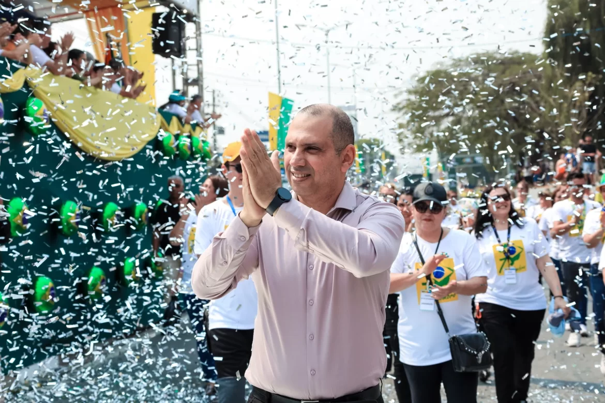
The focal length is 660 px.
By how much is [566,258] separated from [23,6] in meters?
7.47

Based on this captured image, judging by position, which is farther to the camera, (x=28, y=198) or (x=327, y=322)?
(x=28, y=198)

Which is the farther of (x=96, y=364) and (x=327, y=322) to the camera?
(x=96, y=364)

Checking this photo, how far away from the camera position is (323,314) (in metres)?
2.34

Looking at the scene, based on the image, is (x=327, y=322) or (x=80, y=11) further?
(x=80, y=11)

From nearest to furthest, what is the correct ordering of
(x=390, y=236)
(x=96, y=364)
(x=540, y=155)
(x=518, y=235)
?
(x=390, y=236) < (x=518, y=235) < (x=96, y=364) < (x=540, y=155)

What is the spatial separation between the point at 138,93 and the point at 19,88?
299cm

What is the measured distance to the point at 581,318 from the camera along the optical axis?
828 centimetres

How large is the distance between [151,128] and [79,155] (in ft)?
6.94

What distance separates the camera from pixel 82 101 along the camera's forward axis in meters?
7.73

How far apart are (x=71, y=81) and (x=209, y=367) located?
3.63 m

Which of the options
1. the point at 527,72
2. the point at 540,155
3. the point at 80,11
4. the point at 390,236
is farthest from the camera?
the point at 527,72

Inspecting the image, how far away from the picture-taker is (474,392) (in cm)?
426

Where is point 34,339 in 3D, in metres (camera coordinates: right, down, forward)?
(-2.83, 1.45, 6.92)

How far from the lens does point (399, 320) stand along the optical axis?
15.4 feet

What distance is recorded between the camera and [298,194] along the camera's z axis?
7.93 ft

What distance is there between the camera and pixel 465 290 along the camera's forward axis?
4.52 meters

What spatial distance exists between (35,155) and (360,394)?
5721 millimetres

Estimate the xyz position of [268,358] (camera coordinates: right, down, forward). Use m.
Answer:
(-0.13, 0.58, 2.41)

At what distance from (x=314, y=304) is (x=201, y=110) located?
11352 millimetres

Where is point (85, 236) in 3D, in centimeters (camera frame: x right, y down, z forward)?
(-257, 41, 776)

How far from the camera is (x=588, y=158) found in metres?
17.9

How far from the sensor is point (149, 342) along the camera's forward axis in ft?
29.3
